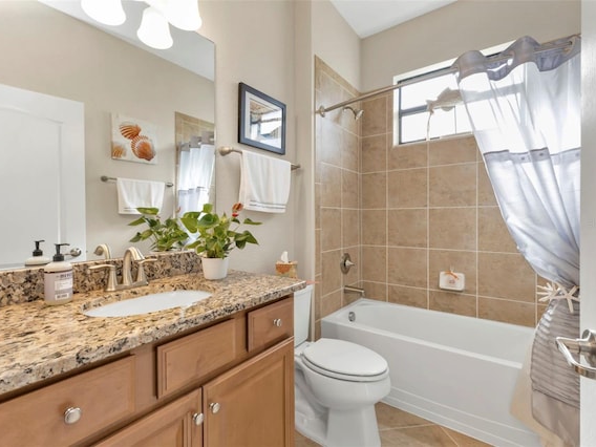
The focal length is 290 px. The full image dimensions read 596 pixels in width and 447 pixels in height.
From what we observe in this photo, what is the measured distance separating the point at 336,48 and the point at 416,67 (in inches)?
27.6

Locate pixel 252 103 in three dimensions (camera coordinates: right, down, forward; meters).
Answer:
(-0.27, -0.71, 1.68)

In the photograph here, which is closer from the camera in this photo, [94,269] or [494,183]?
[94,269]

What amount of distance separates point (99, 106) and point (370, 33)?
96.5 inches

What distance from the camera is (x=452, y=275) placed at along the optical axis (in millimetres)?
2278

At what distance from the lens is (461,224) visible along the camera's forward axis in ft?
7.42

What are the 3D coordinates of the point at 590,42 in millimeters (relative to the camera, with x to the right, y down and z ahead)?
(523, -324, 528)

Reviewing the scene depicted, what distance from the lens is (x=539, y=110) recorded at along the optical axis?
142cm

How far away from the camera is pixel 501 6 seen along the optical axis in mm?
2084

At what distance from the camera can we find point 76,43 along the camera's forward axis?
98 centimetres

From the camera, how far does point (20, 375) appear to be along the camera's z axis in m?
0.45

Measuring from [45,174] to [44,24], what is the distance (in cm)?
49

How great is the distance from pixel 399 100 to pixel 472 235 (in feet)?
4.35

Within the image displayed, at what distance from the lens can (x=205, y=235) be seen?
121 centimetres

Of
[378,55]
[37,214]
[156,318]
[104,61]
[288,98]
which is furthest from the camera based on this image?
[378,55]

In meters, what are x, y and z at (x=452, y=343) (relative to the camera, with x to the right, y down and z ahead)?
(1.18, 0.92, 2.22)

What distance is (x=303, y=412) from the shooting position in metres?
1.67

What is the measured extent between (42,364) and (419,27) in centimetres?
304

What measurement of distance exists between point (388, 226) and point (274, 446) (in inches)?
76.7

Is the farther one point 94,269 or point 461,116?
point 461,116

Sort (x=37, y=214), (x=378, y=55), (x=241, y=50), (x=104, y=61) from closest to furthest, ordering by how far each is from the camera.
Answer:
(x=37, y=214)
(x=104, y=61)
(x=241, y=50)
(x=378, y=55)

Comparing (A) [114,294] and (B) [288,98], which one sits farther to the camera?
(B) [288,98]

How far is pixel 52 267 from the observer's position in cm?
83
